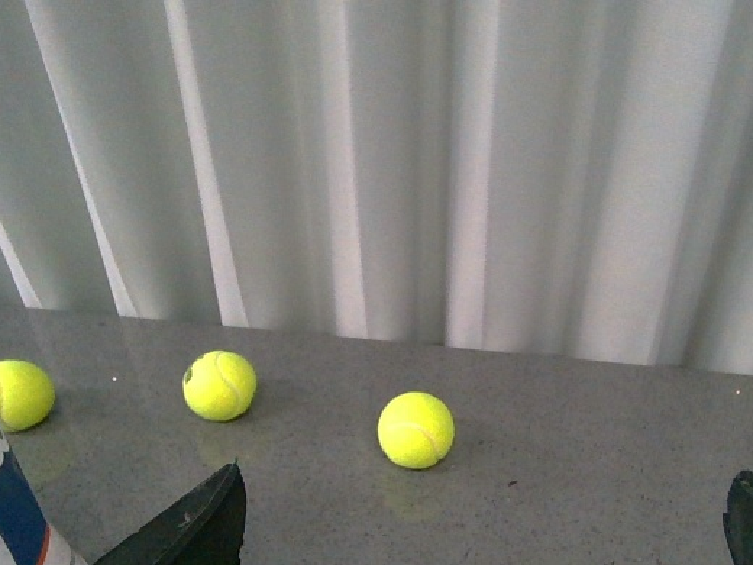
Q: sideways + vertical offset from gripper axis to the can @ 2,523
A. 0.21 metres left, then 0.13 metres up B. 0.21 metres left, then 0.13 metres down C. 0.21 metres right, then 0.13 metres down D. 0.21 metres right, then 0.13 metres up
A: B
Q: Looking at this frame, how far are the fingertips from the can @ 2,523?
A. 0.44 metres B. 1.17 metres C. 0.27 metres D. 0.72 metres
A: C
